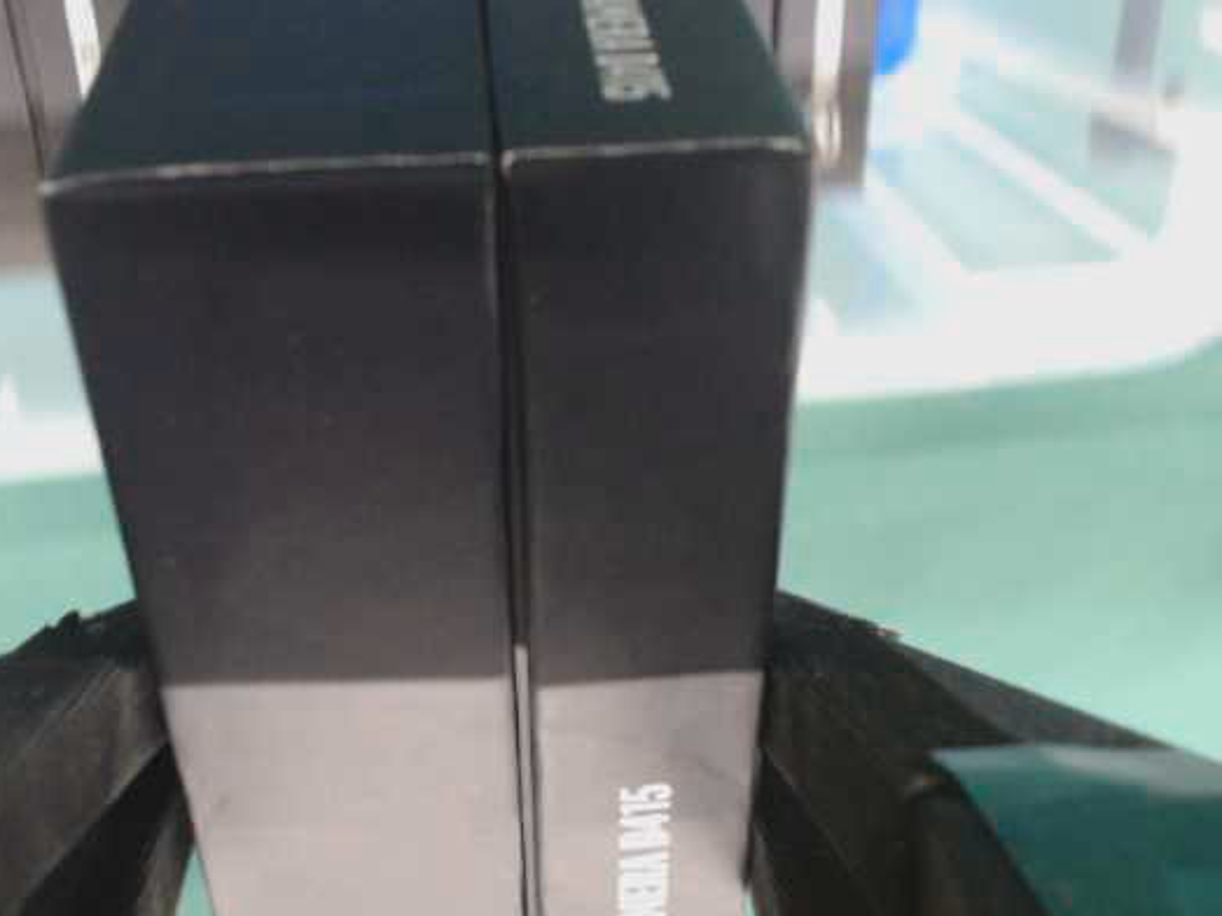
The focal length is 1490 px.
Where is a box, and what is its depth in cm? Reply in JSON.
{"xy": [653, 141], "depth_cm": 9.8}
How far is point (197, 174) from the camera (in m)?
0.098
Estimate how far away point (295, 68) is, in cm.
10.9
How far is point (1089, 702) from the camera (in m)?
0.538
